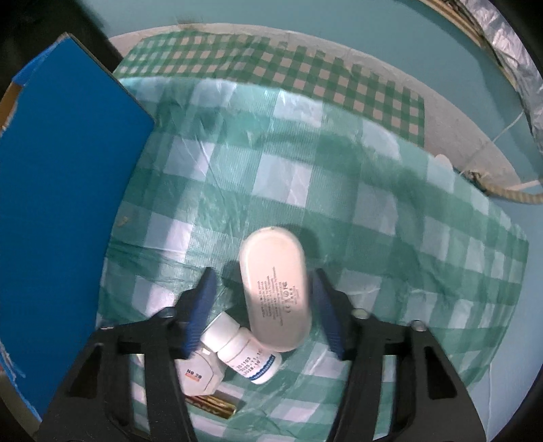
Give the 3D distance separating the small white pill bottle at x=243, y=352 and pixel x=155, y=306. -> 7.6 cm.
Distance from camera to the green checked cloth at x=339, y=190 minus distance to the white oval power bank at x=275, y=289: what is it? -> 2.8 cm.
Could you tell me how far apart the white oval power bank at x=275, y=289 and the green checked cloth at x=339, y=190 really are? -> 7.7 cm.
